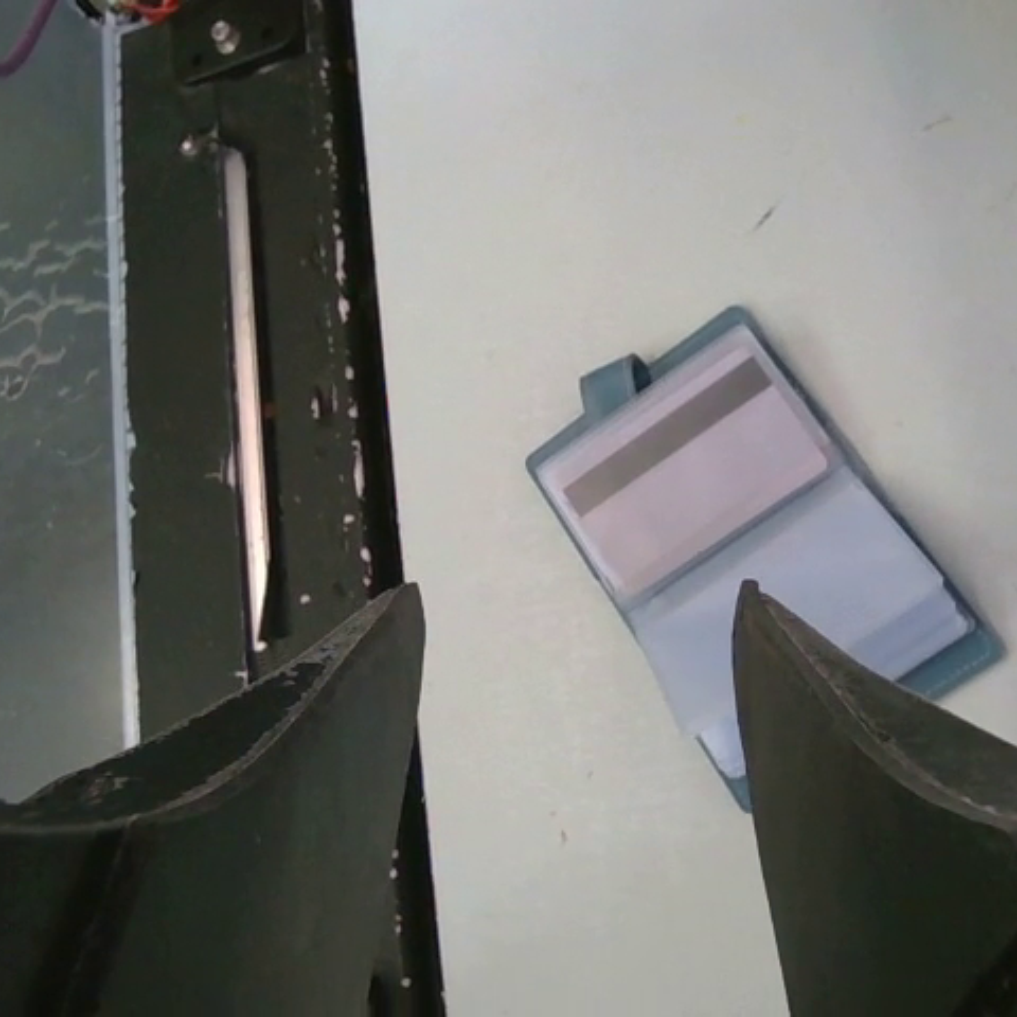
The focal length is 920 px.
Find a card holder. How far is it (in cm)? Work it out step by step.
Location: (704, 482)
Edge pixels: (623, 617), (867, 474)
Size in the image = √((867 − 623)² + (617 − 474)²) = 283 px
Real size ≈ 10.1 cm
Depth = focal length × real size / size in the image = 920 × 10.1 / 283 = 32.8 cm
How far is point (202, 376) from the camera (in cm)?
41.8
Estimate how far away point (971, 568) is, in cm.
31.3
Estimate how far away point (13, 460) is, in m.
0.445
